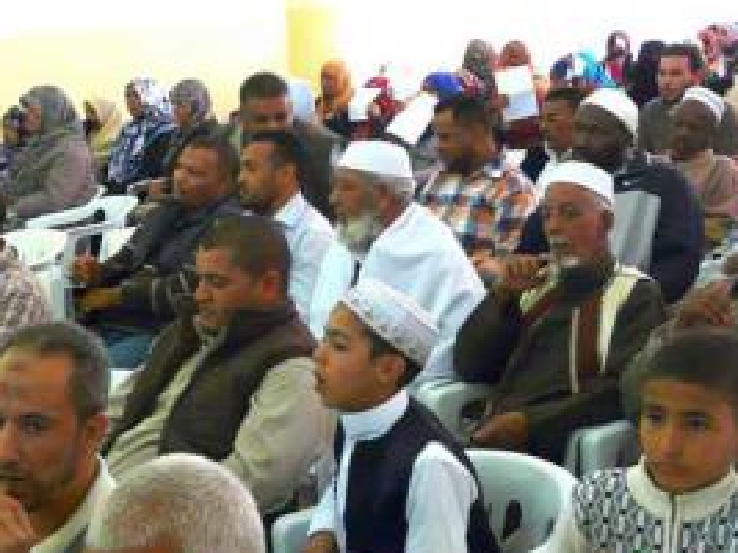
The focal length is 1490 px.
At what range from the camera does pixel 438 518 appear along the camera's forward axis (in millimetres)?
2708

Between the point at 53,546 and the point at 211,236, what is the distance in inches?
48.6

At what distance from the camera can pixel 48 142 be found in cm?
847

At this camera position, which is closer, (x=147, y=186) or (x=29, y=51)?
(x=147, y=186)

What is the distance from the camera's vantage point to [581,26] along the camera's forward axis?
15.1m

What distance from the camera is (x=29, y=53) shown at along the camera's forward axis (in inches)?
421

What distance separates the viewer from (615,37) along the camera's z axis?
1395 centimetres

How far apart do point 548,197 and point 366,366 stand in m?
1.45

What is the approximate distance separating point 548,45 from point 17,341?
12.7 m

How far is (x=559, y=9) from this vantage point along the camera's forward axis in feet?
48.8

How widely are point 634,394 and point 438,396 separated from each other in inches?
27.8

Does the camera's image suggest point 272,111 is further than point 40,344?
Yes

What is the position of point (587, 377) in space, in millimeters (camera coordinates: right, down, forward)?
(563, 259, 3866)

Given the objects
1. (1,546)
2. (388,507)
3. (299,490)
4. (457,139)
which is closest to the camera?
(1,546)

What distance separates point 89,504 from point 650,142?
6.32 m

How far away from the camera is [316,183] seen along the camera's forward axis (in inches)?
246

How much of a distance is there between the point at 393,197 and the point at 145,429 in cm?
166

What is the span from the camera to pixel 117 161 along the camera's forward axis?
9331 millimetres

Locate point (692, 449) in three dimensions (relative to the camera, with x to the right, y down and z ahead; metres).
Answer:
(0.49, 0.26, 2.27)

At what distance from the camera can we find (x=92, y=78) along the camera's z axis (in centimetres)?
1105

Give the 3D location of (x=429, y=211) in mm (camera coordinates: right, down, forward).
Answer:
(214, -230, 5266)

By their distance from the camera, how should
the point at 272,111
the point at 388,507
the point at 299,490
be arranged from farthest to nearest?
the point at 272,111 > the point at 299,490 > the point at 388,507

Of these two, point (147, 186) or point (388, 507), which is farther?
point (147, 186)
